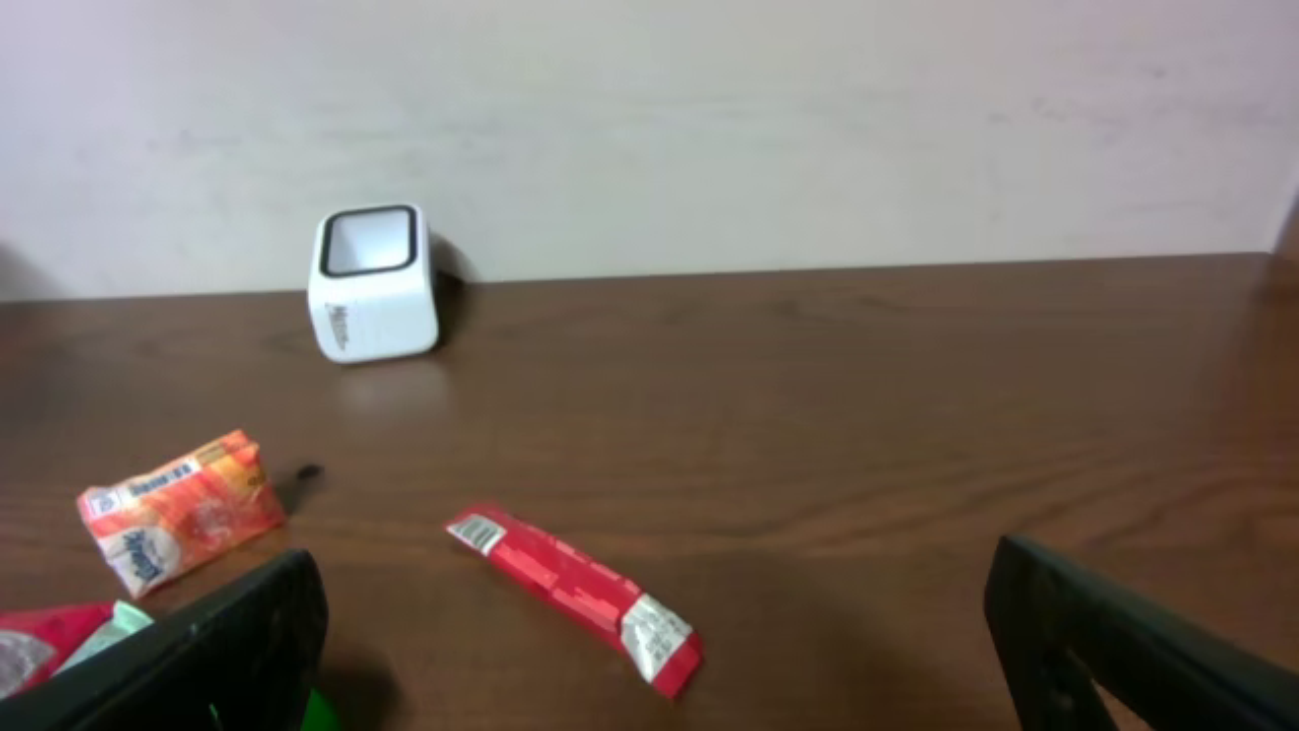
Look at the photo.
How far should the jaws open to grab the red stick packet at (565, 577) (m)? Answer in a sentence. The estimated width of the red stick packet at (565, 577) is 0.023 metres.
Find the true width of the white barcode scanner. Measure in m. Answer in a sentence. Measured across, the white barcode scanner comes to 0.087 metres.
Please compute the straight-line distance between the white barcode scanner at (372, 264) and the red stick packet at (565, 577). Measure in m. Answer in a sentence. In the real scene, the white barcode scanner at (372, 264) and the red stick packet at (565, 577) are separated by 0.320 metres, point to point.
